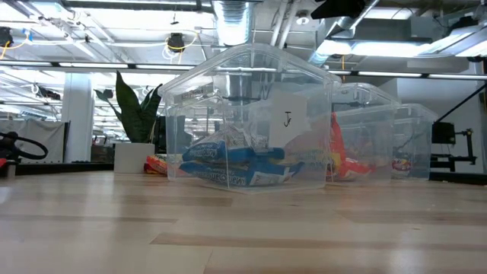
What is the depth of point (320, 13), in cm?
43.9
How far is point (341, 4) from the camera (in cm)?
43.7
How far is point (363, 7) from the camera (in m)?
0.447
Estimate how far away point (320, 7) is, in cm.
43.9
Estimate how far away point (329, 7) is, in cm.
43.8
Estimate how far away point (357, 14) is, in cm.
46.5
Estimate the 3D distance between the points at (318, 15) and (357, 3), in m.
0.093
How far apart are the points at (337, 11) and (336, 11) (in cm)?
0.1
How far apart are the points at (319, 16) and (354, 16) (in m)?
0.079
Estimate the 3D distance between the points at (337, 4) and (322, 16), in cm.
3.2
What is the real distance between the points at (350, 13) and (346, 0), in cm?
2.3
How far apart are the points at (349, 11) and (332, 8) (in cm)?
3.1
